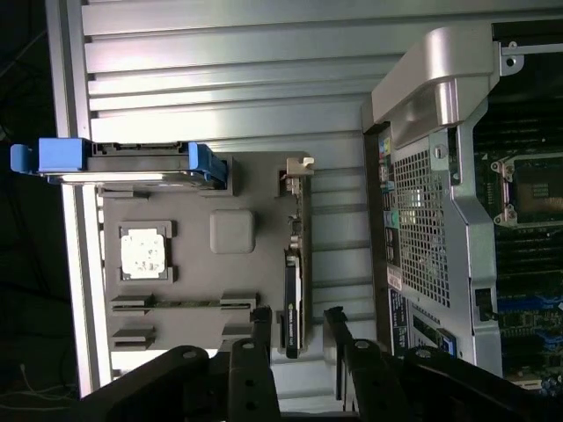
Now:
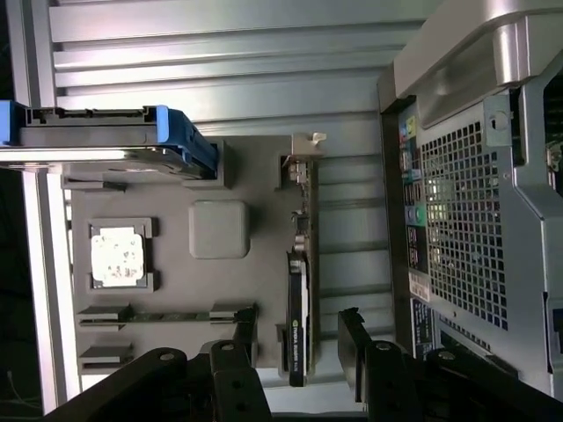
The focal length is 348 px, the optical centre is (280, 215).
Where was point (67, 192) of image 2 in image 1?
[99, 199]
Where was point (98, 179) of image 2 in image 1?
[129, 189]
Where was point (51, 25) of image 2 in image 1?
[86, 58]
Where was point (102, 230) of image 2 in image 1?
[130, 231]
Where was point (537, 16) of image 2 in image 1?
[463, 78]
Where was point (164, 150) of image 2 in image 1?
[192, 173]
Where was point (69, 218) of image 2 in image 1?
[100, 221]
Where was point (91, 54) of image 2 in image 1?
[119, 82]
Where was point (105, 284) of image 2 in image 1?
[132, 276]
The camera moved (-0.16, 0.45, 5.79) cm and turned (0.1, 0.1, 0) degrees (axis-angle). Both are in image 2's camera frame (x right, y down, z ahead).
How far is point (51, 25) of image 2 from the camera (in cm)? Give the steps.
Match in image 1: (86, 58)
Lens distortion: small
Corrected for the turn = (86, 58) rotated by (-0.1, -0.1, 0) degrees = (85, 59)
Parallax in x = 85 - 51 = 34 px
Pixels from centre = 85 - 280 = -195 px
Depth = (focal length * move right - pixels from centre * move ahead) / parallax = (348 * (-0.16) - (-195) * 5.79) / 34 = (-55.68 - (-1129.05)) / 34 = 1073.37 / 34 = 31.6 cm
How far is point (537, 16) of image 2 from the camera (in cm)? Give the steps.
Match in image 1: (463, 78)
Lens distortion: small
Corrected for the turn = (463, 78) rotated by (-0.1, -0.1, 0) degrees = (462, 79)
Parallax in x = 462 - 537 = -75 px
Pixels from centre = 462 - 280 = 182 px
Depth = (focal length * move right - pixels from centre * move ahead) / parallax = (348 * (-0.16) - 182 * 5.79) / (-75) = (-55.68 - 1053.78) / (-75) = -1109.46 / (-75) = 14.8 cm
